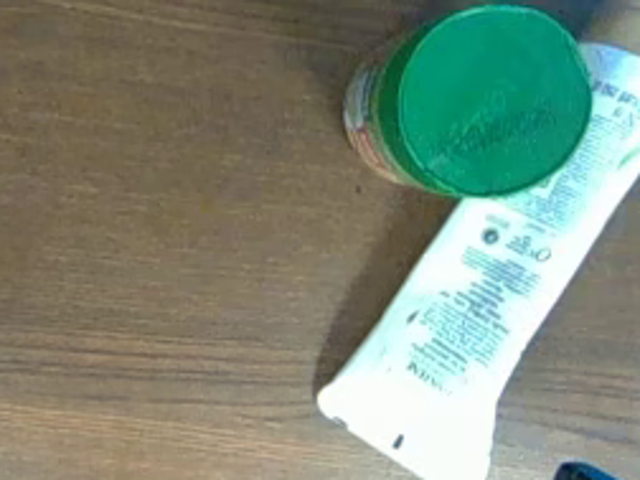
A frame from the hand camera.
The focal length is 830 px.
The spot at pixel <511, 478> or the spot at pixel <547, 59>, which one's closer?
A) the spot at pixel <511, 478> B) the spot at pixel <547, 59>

B

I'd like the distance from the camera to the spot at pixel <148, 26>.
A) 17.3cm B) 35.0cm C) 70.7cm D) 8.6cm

B

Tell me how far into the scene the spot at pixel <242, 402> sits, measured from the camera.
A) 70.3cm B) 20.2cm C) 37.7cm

C

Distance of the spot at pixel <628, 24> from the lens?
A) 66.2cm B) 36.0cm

B

